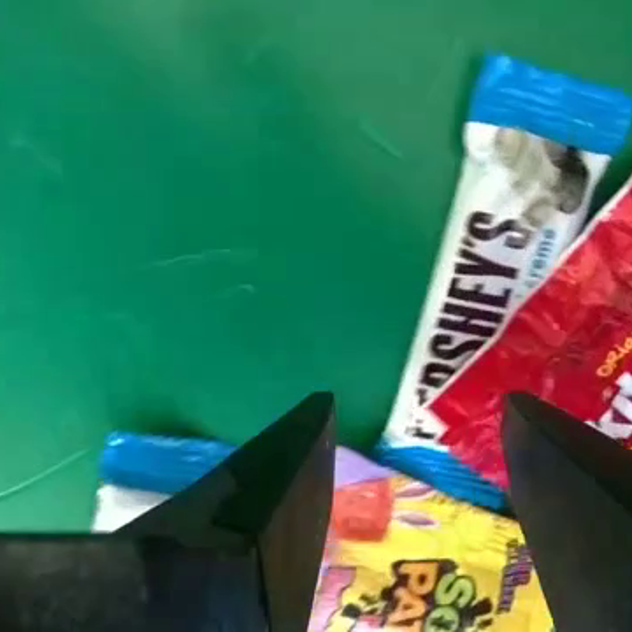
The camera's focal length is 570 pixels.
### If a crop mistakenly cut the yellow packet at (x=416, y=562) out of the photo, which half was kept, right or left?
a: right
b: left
b

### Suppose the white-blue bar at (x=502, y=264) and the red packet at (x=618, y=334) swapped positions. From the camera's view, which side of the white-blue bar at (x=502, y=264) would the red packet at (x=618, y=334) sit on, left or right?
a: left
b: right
a

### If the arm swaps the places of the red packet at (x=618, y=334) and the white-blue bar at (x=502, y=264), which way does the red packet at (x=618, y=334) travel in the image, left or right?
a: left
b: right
a

